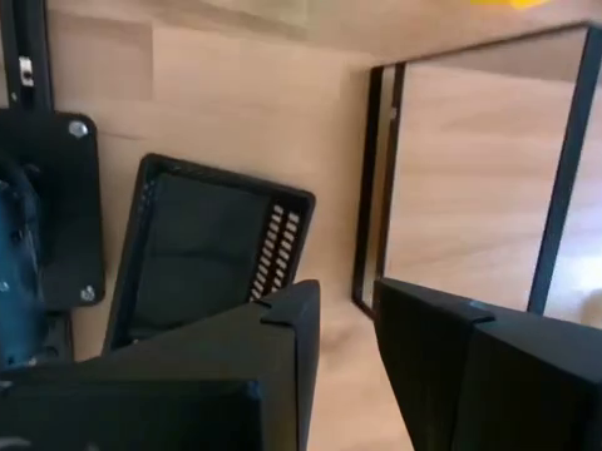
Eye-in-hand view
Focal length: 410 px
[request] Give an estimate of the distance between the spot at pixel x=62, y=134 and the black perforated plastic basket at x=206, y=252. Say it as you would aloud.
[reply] twelve centimetres
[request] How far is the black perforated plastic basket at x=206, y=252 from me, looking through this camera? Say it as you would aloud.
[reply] thirty-one centimetres
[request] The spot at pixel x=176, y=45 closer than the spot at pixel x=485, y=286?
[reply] yes
